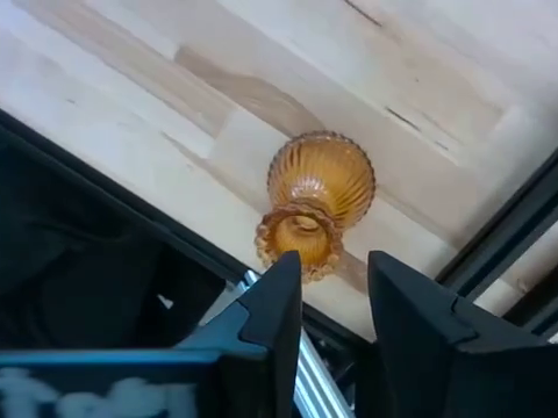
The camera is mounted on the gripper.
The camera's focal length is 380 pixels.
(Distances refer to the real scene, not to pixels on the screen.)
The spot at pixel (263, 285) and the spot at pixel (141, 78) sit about 8 inches from each other.
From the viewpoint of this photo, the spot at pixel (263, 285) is 3 inches away.
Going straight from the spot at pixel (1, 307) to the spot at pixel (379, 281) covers 22 inches.
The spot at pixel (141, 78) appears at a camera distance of 10 inches.
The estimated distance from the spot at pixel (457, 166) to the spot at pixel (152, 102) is 8 inches.
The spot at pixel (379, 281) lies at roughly 4 inches from the camera.
